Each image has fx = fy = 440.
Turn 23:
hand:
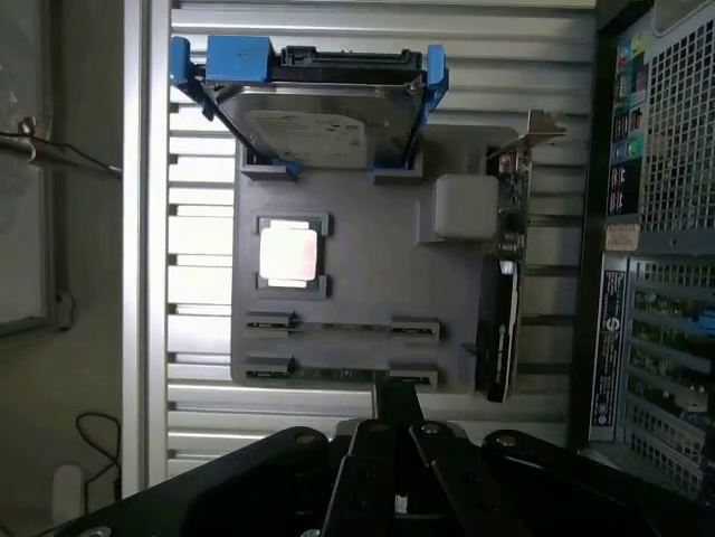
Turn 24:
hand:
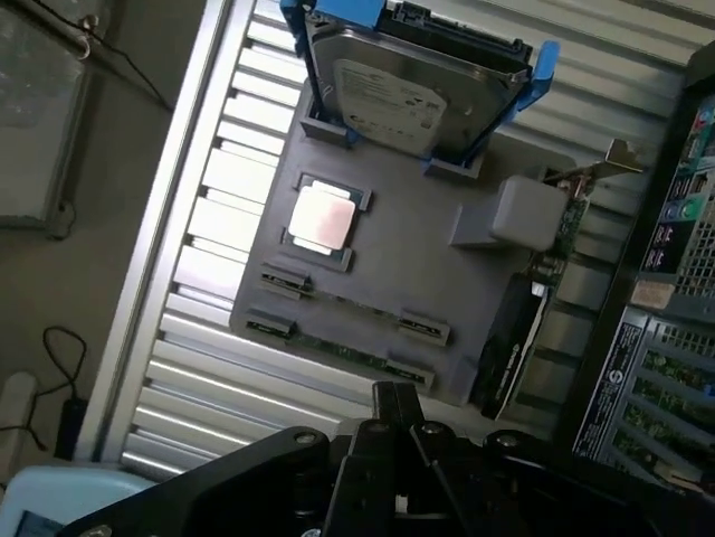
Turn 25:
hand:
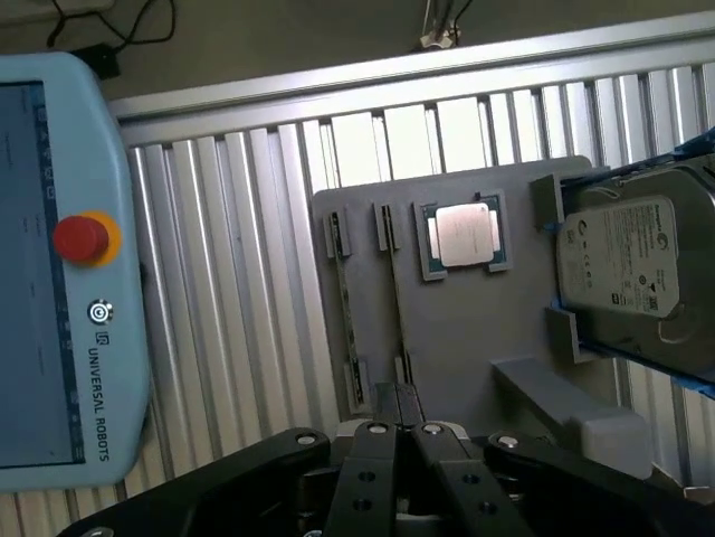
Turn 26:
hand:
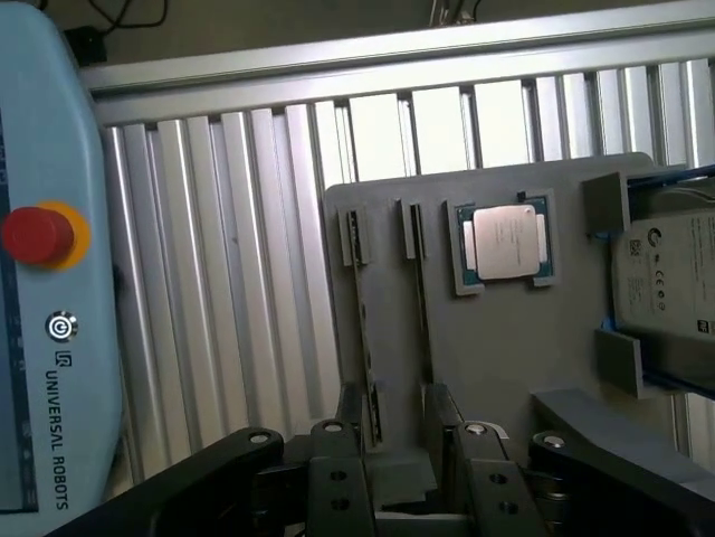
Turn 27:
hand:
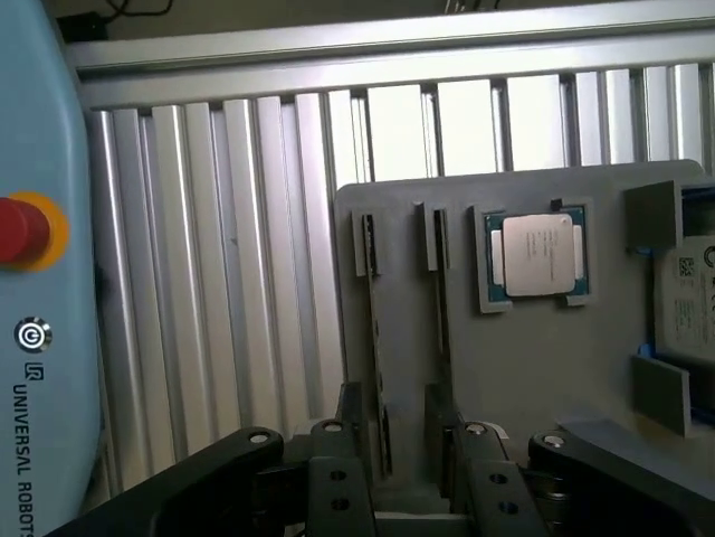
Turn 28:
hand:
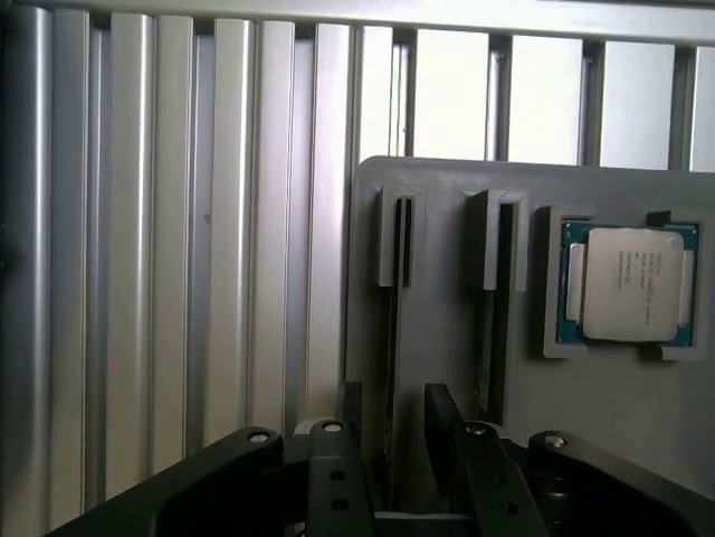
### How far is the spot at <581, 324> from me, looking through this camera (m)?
0.165 m

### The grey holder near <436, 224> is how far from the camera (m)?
0.174 m

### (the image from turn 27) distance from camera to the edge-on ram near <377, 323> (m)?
0.239 m

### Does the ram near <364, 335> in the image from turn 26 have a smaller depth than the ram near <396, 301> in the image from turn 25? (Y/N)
Y

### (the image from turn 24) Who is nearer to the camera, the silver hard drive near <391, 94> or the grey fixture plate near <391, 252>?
The silver hard drive

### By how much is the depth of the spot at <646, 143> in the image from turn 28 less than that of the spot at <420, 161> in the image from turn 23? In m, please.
0.116 m

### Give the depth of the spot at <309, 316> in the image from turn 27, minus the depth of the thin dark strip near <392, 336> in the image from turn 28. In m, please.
0.090 m

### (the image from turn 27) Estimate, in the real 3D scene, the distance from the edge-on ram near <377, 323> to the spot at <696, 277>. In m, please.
0.158 m

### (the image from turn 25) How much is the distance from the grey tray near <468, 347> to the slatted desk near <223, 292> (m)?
0.188 m

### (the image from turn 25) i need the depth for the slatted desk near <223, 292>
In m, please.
0.334 m

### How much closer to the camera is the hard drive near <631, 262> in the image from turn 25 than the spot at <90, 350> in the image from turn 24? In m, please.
0.976 m

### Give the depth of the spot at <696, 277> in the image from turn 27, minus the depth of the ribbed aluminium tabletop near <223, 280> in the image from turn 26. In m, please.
-0.069 m

